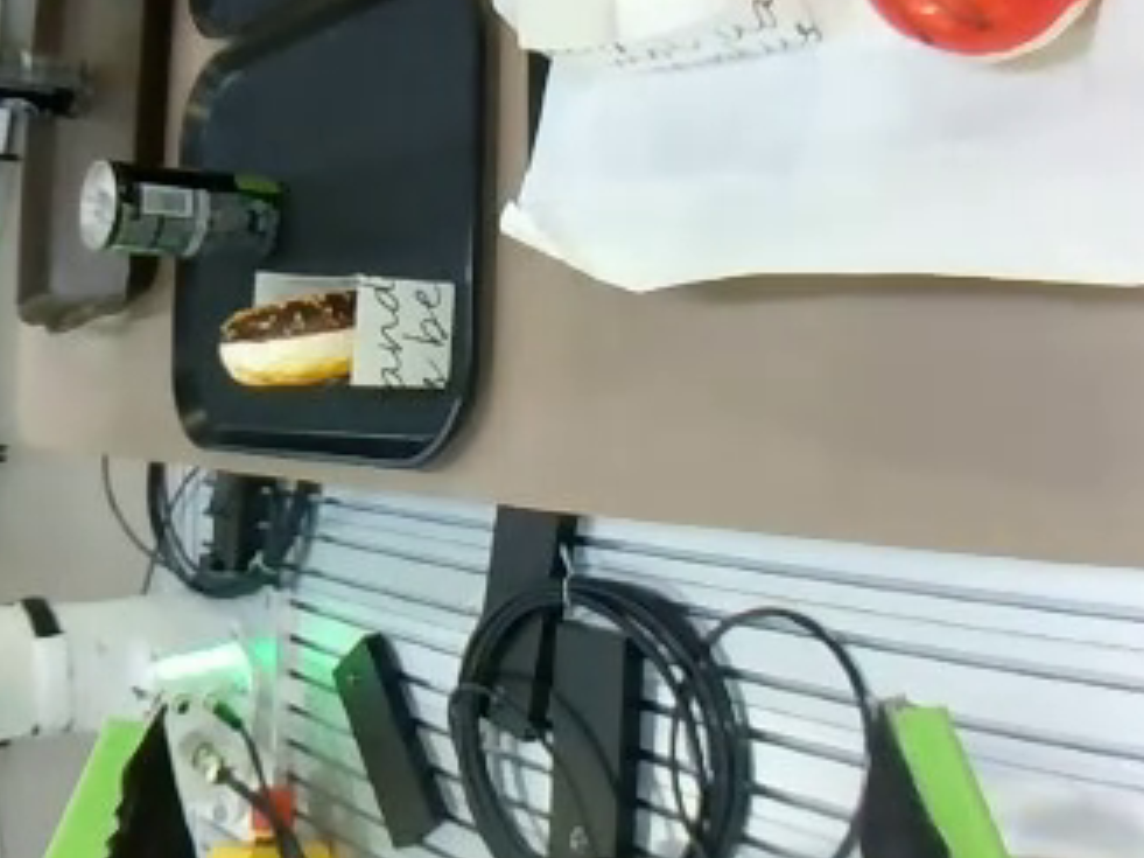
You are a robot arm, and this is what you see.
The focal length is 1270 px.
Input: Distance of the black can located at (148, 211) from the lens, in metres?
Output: Roughly 0.693 m.
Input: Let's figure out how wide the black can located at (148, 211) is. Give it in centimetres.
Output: Roughly 5.3 cm.
